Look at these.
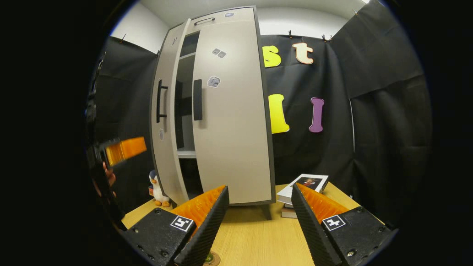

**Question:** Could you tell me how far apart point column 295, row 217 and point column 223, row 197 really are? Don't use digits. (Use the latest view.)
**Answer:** Forty-four centimetres

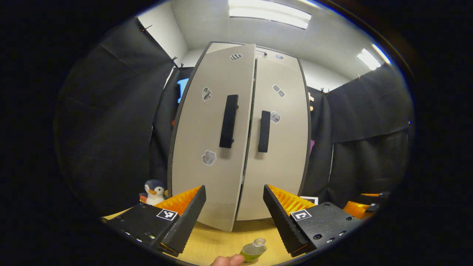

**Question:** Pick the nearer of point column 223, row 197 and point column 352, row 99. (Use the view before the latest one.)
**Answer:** Point column 223, row 197

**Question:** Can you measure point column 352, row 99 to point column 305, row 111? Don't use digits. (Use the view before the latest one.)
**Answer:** Forty-three centimetres

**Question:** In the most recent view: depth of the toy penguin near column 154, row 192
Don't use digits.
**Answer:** Forty-four centimetres

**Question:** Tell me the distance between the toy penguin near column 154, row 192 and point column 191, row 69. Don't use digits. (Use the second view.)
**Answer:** One hundred thirty-three centimetres

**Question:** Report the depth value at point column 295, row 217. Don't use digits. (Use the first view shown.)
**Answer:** Thirty-eight centimetres

